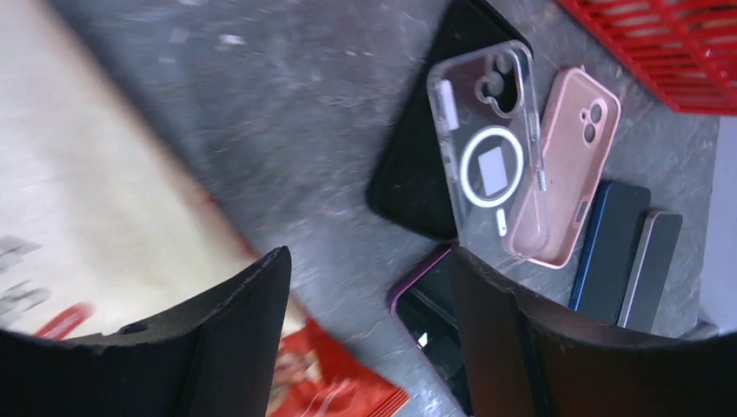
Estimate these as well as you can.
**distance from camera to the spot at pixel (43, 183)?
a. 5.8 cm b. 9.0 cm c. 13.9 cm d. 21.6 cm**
c. 13.9 cm

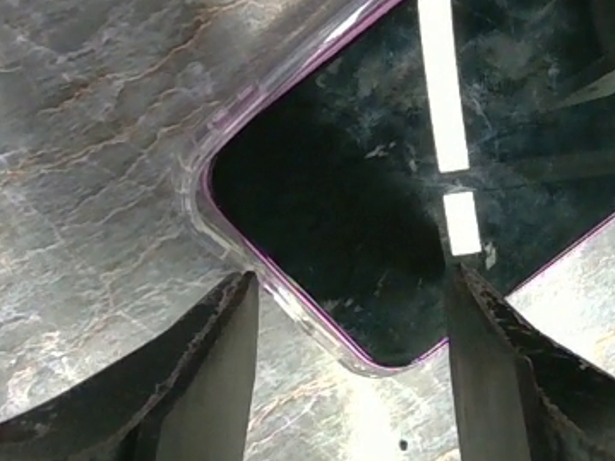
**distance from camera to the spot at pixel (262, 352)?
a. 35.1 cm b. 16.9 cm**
b. 16.9 cm

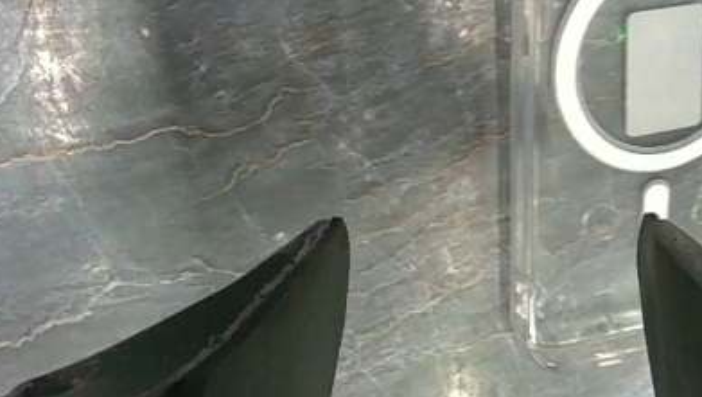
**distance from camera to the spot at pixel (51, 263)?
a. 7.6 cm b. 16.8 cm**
b. 16.8 cm

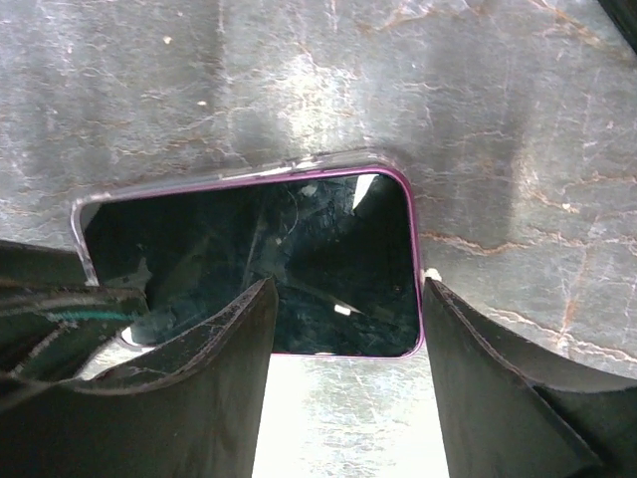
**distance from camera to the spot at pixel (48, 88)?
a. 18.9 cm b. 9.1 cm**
a. 18.9 cm

